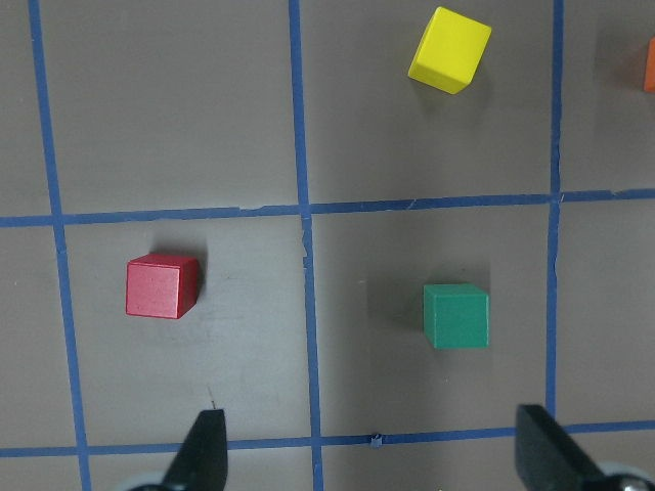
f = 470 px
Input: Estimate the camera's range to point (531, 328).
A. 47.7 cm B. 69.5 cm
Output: A
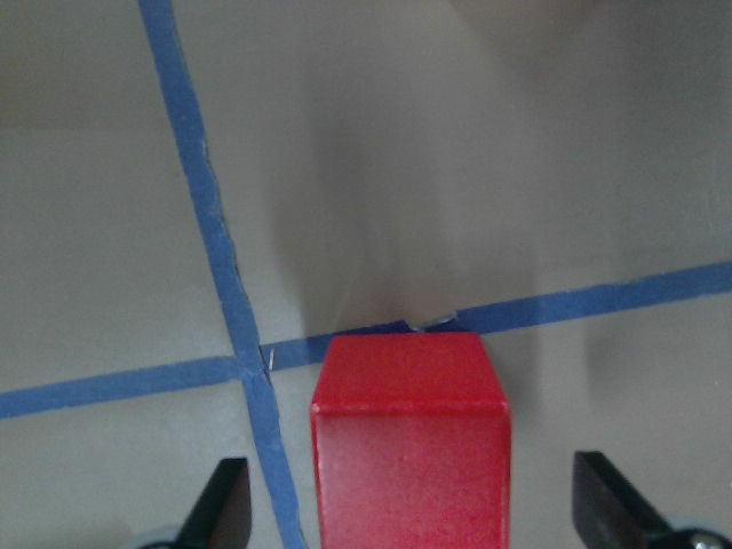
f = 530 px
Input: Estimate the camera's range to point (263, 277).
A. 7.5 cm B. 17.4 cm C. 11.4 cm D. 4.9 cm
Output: B
